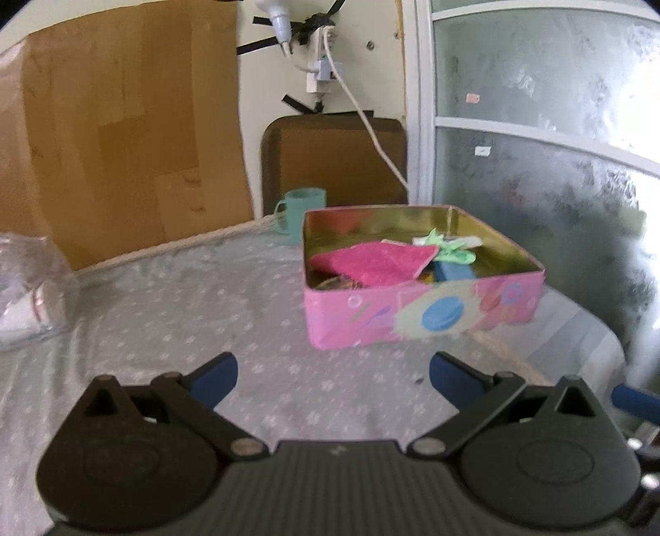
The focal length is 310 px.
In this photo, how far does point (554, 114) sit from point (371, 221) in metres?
0.40

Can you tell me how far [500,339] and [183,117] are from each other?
57.4cm

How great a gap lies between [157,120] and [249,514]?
21.63 inches

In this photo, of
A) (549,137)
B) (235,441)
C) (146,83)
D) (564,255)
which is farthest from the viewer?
(564,255)

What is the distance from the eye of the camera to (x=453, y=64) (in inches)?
19.69

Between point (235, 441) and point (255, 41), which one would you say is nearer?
point (235, 441)

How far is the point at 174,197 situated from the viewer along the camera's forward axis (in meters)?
0.47

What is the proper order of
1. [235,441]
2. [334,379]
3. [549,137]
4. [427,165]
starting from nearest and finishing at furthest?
[235,441], [334,379], [549,137], [427,165]

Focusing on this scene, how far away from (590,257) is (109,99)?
0.84 meters

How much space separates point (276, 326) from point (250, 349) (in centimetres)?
4.7

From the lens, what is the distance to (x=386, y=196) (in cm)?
68.9

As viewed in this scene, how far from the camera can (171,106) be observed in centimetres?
39.4

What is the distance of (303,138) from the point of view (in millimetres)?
530

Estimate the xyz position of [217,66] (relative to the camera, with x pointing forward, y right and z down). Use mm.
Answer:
(402, -210, -375)

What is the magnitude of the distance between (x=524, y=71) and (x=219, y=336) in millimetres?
651

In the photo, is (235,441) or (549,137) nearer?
(235,441)

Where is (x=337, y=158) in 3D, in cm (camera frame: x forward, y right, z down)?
(58.4, -0.2, -25.0)

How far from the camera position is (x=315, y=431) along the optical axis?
0.744 ft

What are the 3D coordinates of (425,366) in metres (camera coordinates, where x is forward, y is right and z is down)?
(0.286, 0.085, 0.083)

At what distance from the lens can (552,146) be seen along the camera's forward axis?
1.295 feet

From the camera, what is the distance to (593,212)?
14.49 inches

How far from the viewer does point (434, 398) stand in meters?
0.25

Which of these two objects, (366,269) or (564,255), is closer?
(366,269)
